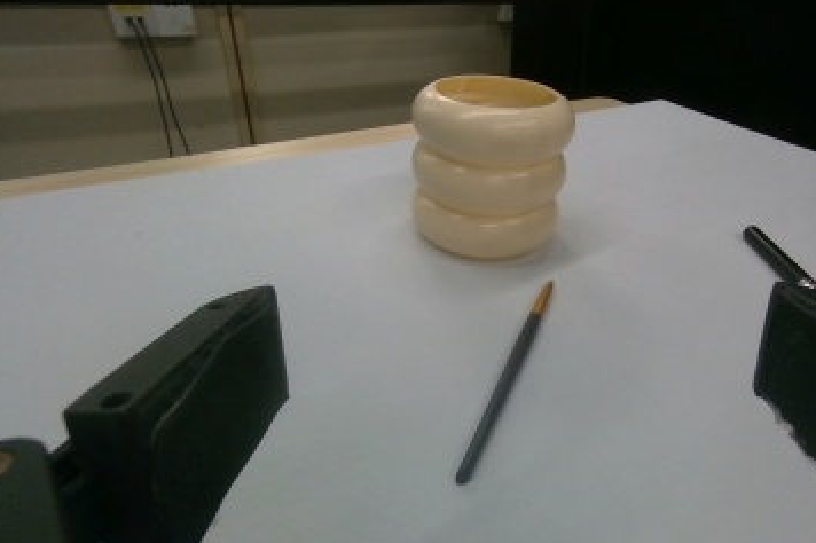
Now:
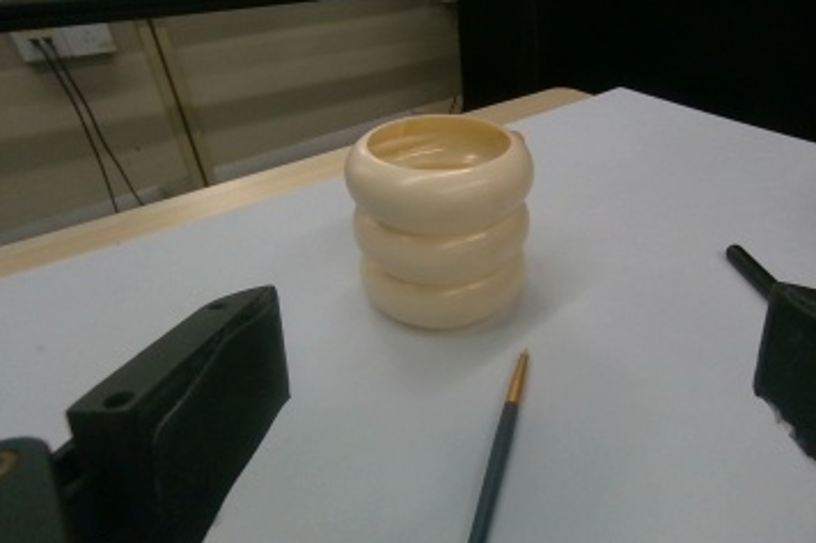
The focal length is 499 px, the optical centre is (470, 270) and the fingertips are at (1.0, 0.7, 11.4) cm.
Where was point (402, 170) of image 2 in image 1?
[463, 106]
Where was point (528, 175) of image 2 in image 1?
[569, 128]
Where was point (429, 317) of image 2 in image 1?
[470, 245]
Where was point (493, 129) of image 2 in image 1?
[541, 89]
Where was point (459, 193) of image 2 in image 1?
[509, 130]
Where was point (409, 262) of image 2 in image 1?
[459, 189]
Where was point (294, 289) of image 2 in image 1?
[350, 219]
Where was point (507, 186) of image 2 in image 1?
[550, 130]
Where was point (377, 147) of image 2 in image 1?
[440, 95]
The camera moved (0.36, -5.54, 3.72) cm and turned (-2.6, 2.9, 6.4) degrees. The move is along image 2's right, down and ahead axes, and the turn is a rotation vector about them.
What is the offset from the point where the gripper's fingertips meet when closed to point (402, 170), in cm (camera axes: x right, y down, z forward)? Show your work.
Same point in image 1: (463, 106)
Lens distortion: small
Without the rotation = (463, 106) rotated by (2.6, -2.9, -6.4) degrees = (418, 83)
Parallax in y = 83 - 170 = -87 px
Pixels from centre = 83 - 270 = -187 px
Depth = (focal length × move down - pixels from centre × move ahead) / parallax = (499 × (-5.54) - (-187) × 3.72) / (-87) = (-2764.46 - (-695.64)) / (-87) = -2068.82 / (-87) = 23.8 cm
Right of the camera = (x - centre x) × depth / focal length = (402 - 470) × 23.8 / 499 = -3.2 cm
Down from the camera = (y - centre y) × depth / focal length = (170 - 270) × 23.8 / 499 = -4.8 cm
Offset = (right, down, depth) - fingertips = (-3.2, -4.8, 23.8) - (1.0, 0.7, 11.4) = (-4.2, -5.5, 12.4) cm
Is that point where the fingertips would close? no
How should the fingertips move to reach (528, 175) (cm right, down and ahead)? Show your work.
Same point in image 1: (569, 128)
Lens distortion: small
Without the rotation = (569, 128) rotated by (2.6, -2.9, -6.4) degrees = (527, 96)
Parallax in y = 96 - 175 = -79 px
Pixels from centre = 96 - 270 = -174 px
Depth = (focal length × move down - pixels from centre × move ahead) / parallax = (499 × (-5.54) - (-174) × 3.72) / (-79) = (-2764.46 - (-647.28)) / (-79) = -2117.18 / (-79) = 26.8 cm
Right of the camera = (x - centre x) × depth / focal length = (528 - 470) × 26.8 / 499 = 3.1 cm
Down from the camera = (y - centre y) × depth / focal length = (175 - 270) × 26.8 / 499 = -5.1 cm
Offset = (right, down, depth) - fingertips = (3.1, -5.1, 26.8) - (1.0, 0.7, 11.4) = (2.1, -5.8, 15.4) cm
Is that point where the fingertips would close? no
